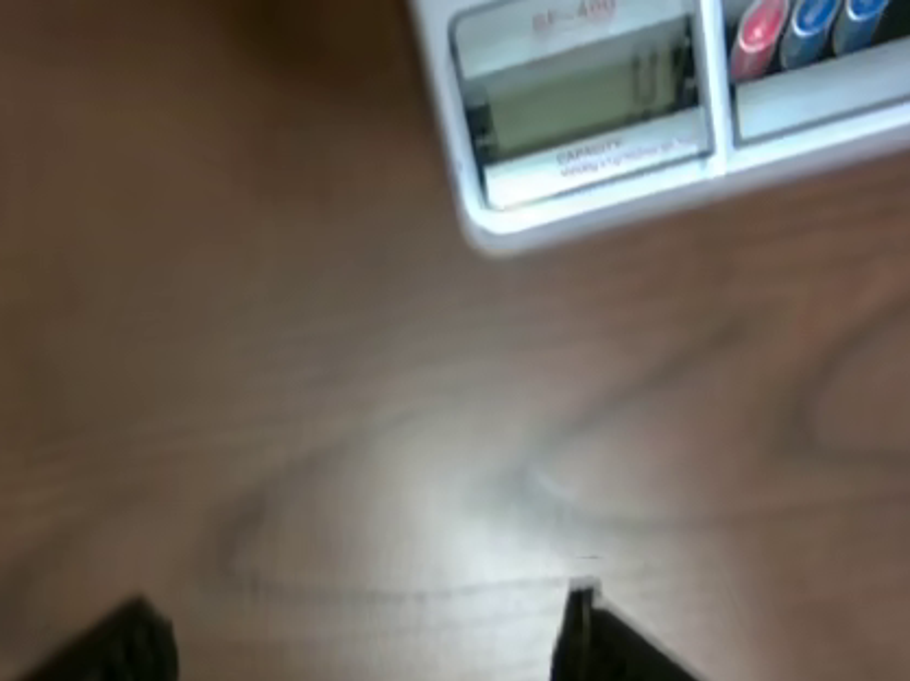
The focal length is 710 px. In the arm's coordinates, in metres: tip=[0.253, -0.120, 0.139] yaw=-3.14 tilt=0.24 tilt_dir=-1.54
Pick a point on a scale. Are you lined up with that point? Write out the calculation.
Scale: at (633, 108)
Going straight down, the gripper lands at: (371, 399)
Offset right in the image ≈ 0.072 m
Offset up in the image ≈ 0.091 m
Image right, in the arm's axes = (cos(yaw), sin(yaw)) = (cos(-3.14), sin(-3.14)) = (-1.000, -0.002)
Image up, in the arm's axes = (-sin(yaw), cos(yaw)) = (0.002, -1.000)
Move = offset right × image right + offset up × image up = 0.072 × (-1.000, -0.002) + 0.091 × (0.002, -1.000) = (-0.072, -0.091) m
Goal = tip + move = (0.253, -0.120) + (-0.072, -0.091) = (0.181, -0.211) m
Distance to move = √((-0.072)² + (-0.091)²) = 0.116 m
Lined up (within 0.02 m)? 0.116 ≥ 0.02, so no
